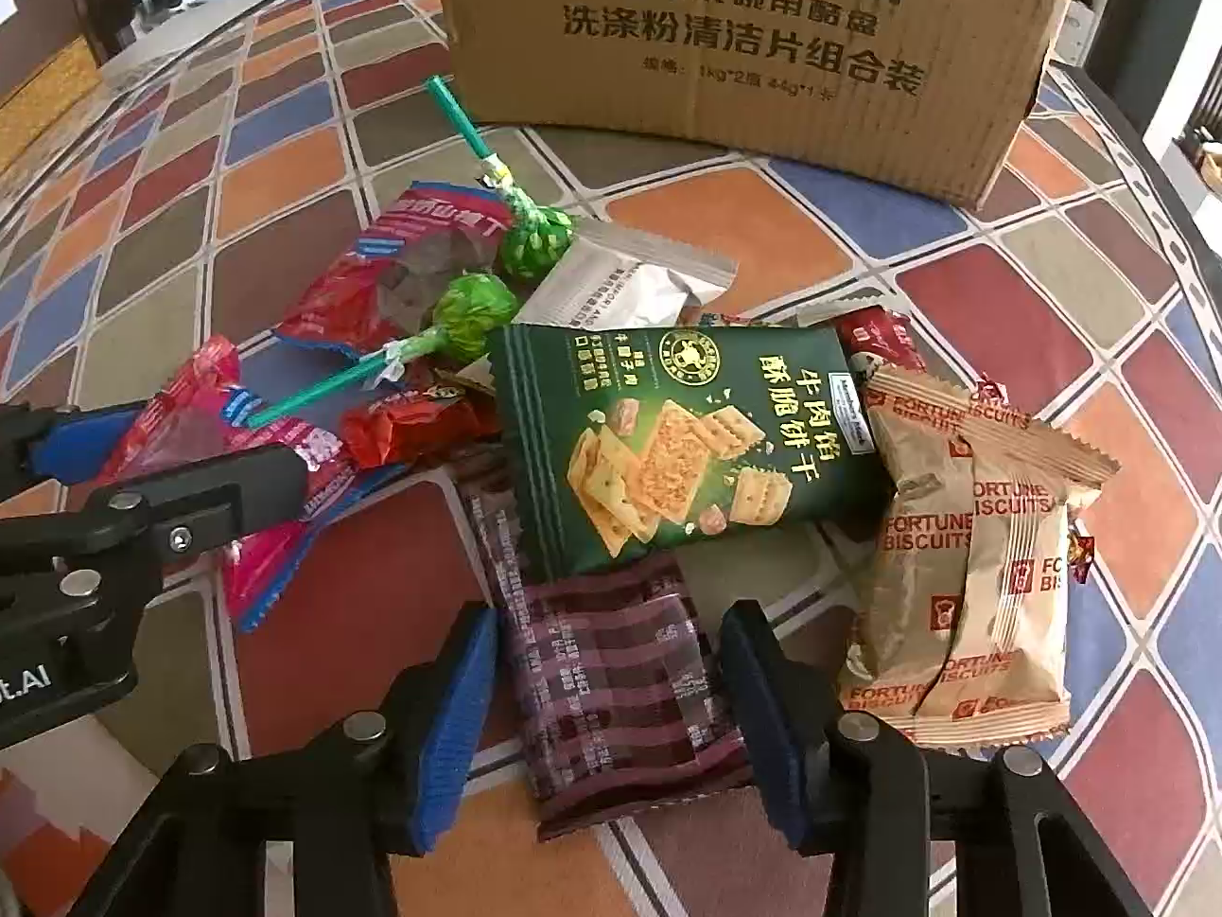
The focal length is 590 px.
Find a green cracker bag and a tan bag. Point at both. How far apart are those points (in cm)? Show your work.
Green cracker bag: at (640, 440), depth ~ 11.2 cm
Tan bag: at (956, 649), depth ~ 9.4 cm
Offset across the image ~ 7.3 cm
Depth offset = 11.2 - 9.4 = 1.8 cm
Distance = sqrt(offset across the image**2 + depth offset**2) = sqrt(7.3**2 + 1.8**2) = 7.5 cm
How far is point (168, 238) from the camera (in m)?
0.210
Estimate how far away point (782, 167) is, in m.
0.209
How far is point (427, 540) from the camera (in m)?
0.136
